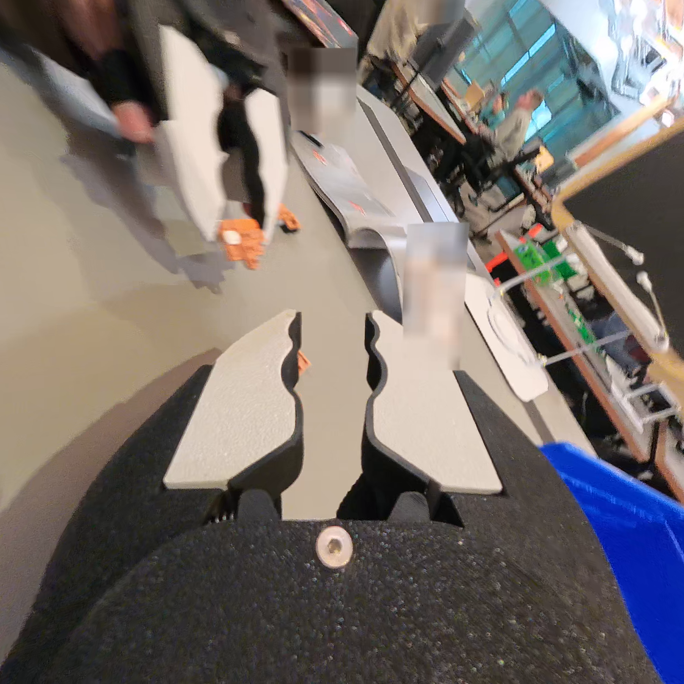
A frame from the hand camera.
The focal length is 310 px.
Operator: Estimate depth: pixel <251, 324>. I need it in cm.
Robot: roughly 22 cm
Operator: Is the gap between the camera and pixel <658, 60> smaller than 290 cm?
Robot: no
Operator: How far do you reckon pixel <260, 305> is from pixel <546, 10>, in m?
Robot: roughly 7.62 m
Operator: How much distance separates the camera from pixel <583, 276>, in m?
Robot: roughly 3.78 m
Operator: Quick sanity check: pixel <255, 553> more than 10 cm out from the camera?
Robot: no
